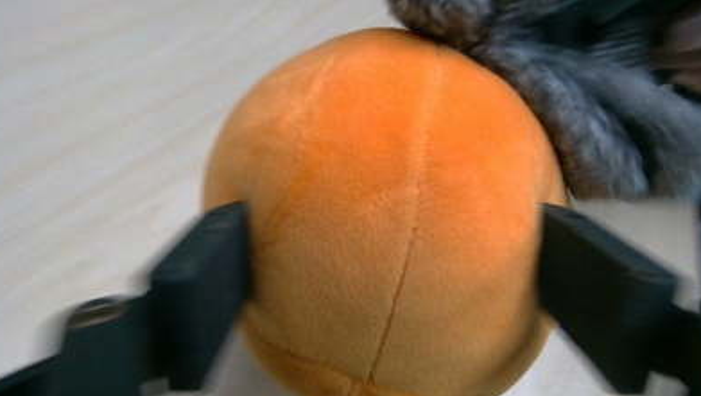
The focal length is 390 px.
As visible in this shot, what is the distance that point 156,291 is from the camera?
6.1cm

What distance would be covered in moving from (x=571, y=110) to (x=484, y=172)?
1.72 inches

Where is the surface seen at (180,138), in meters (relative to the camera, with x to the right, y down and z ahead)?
(-0.097, -0.034, 0.223)

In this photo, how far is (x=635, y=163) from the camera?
0.104 metres

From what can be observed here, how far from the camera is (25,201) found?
18.3cm

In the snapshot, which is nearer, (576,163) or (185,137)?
(576,163)

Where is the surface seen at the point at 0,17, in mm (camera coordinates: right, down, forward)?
(-243, -126, 273)

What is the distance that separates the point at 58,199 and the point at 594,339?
21.8 centimetres

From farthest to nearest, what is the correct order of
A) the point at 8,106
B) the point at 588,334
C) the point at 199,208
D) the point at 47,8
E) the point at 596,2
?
the point at 47,8
the point at 8,106
the point at 199,208
the point at 596,2
the point at 588,334

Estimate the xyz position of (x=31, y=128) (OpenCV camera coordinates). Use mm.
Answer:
(-173, -38, 212)

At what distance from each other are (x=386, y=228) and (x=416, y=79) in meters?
0.033

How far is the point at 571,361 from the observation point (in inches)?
6.70

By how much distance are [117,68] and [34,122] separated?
63 mm

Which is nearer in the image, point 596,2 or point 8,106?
point 596,2

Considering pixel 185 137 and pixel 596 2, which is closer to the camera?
pixel 596 2

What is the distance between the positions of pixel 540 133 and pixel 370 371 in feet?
0.242

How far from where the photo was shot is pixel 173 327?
0.205 feet

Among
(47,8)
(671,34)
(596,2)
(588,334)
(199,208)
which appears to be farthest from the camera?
(47,8)

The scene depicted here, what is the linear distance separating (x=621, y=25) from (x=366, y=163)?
0.095 m

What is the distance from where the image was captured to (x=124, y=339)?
54 millimetres

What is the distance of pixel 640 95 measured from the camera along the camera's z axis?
104mm

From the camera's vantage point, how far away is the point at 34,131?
0.211 m

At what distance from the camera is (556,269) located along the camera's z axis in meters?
0.080
